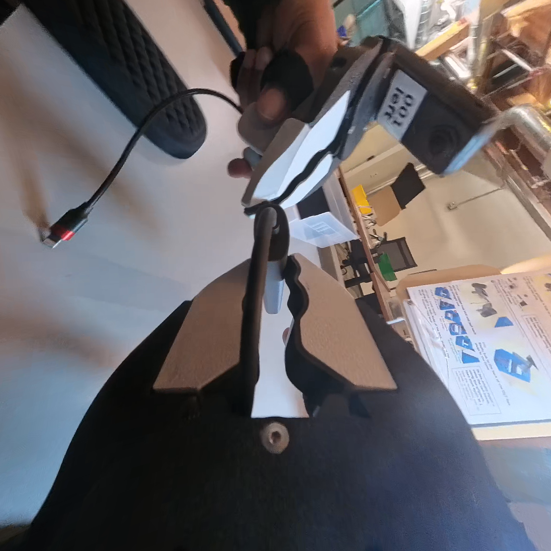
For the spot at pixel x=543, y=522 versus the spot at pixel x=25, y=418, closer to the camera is the spot at pixel x=25, y=418.
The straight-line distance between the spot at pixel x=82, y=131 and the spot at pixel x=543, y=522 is 4.80 m.
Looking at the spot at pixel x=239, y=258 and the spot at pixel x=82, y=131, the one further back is the spot at pixel x=239, y=258.
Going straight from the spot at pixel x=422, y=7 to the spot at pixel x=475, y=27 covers 1.55 m.
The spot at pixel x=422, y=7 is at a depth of 3.80 m.
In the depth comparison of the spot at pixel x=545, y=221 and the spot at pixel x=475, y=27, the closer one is the spot at pixel x=475, y=27.
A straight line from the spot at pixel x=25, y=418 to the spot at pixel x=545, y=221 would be 5.31 m long.
